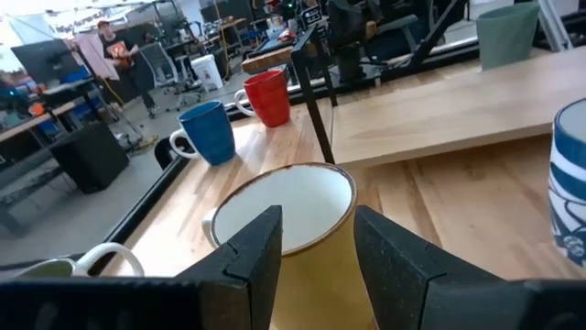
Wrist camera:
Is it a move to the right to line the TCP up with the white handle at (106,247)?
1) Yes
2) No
2) No
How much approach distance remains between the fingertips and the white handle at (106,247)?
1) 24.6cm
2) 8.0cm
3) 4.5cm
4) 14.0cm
4) 14.0cm
